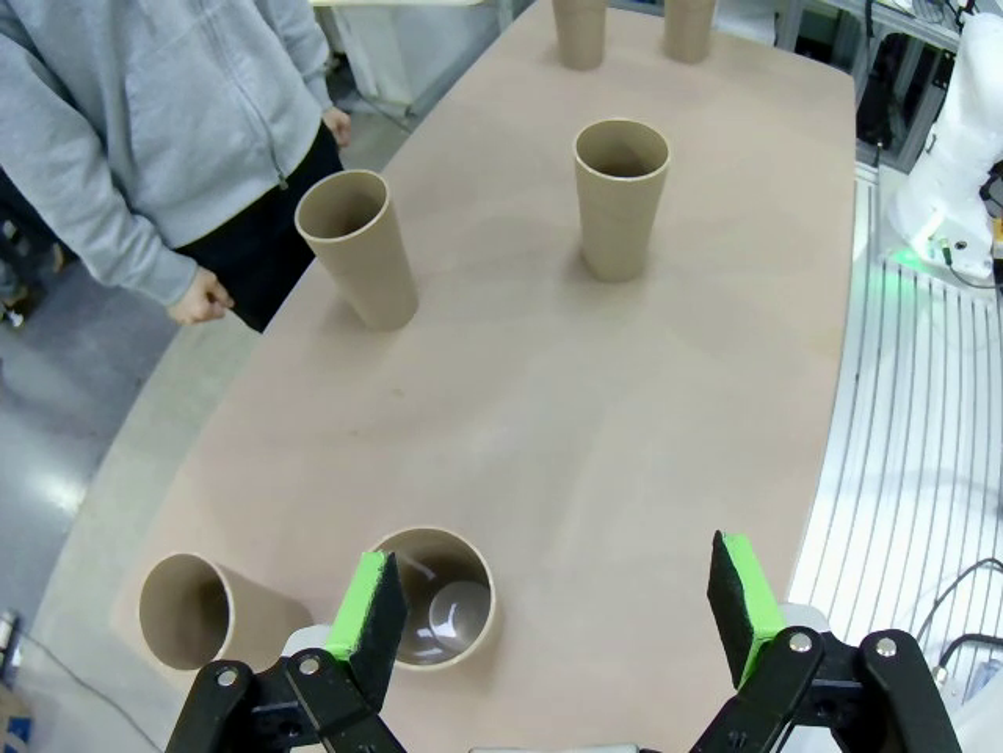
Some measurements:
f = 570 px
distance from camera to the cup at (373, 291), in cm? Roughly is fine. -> Maybe 53 cm.
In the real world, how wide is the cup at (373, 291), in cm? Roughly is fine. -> It's about 7 cm across.
